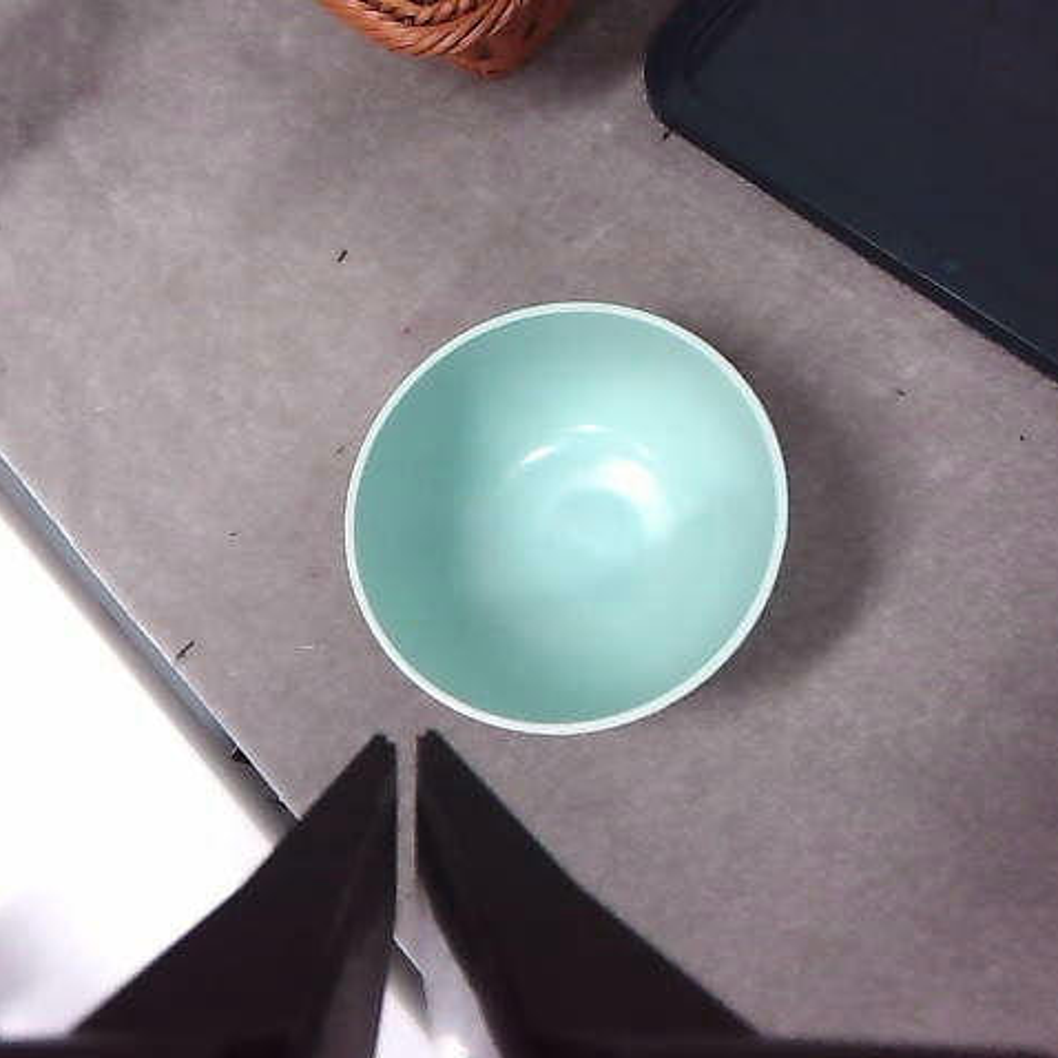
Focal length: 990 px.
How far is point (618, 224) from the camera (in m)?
0.344
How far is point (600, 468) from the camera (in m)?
0.318
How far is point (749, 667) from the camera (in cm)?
29.8
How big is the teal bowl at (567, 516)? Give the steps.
Actual size ≈ 11.8 cm
Opposite edges: (344, 519), (786, 519)
Size in the image = 786 - 344 = 442 px
